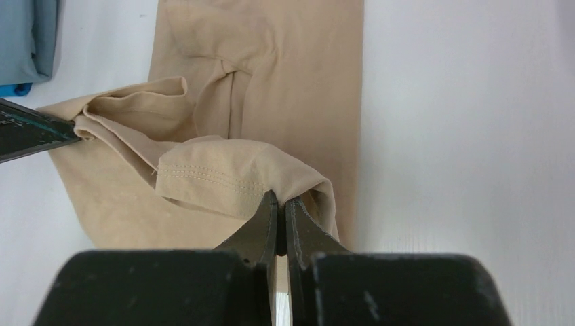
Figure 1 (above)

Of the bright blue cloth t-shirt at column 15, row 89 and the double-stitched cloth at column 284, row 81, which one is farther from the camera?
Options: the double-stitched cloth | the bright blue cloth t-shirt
the bright blue cloth t-shirt
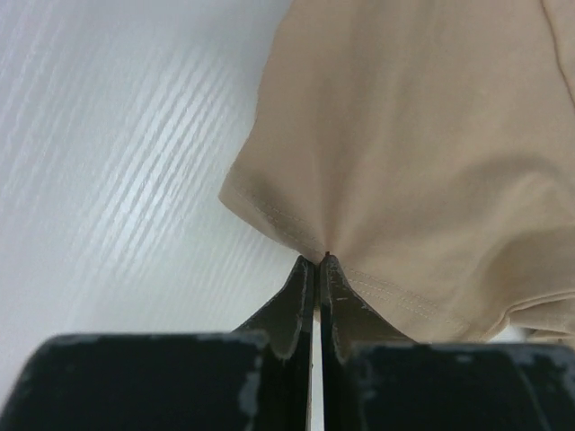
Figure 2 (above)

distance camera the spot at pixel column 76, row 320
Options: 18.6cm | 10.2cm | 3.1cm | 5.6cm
18.6cm
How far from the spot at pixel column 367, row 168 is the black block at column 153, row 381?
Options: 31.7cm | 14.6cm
14.6cm
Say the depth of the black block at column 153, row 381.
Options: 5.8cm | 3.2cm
3.2cm
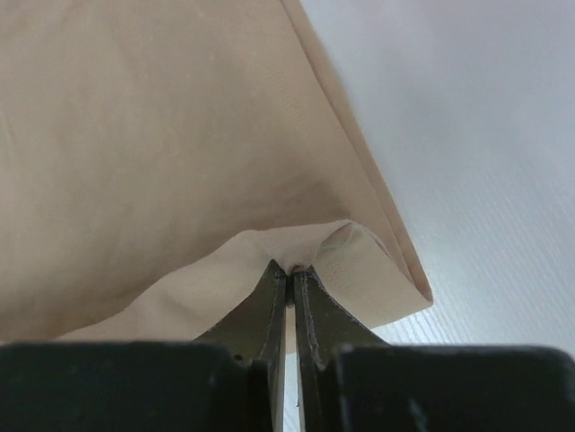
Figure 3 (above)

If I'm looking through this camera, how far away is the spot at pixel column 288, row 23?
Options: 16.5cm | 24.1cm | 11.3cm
24.1cm
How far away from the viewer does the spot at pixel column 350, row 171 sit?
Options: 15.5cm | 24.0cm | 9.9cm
24.0cm
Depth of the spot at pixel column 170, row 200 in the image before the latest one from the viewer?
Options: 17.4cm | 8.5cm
17.4cm
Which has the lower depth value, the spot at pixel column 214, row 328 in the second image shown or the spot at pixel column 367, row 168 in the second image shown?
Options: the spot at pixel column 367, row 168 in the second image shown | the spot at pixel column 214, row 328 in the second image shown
the spot at pixel column 367, row 168 in the second image shown
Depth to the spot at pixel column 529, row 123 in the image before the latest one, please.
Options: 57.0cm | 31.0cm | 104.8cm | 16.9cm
16.9cm
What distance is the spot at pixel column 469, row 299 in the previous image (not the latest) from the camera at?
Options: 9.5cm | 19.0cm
19.0cm
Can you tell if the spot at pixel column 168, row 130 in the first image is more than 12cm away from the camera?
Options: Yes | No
Yes
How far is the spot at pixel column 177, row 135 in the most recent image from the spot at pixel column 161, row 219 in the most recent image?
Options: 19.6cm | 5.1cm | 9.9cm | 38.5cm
5.1cm
